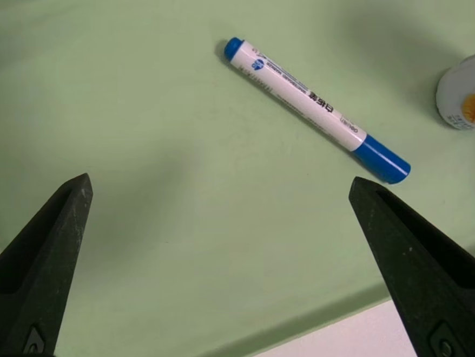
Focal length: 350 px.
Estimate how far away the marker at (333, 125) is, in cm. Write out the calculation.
Physical span ≈ 14.7 cm
Endpoints: (226, 44), (404, 178)
Span in the image = √((404 − 226)² + (178 − 44)²) = 223 px
Depth = focal length × physical span / span in the image = 350 × 14.7 / 223 = 23.1 cm
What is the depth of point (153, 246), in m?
0.231
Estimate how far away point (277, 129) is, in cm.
23.7
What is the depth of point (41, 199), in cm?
22.5
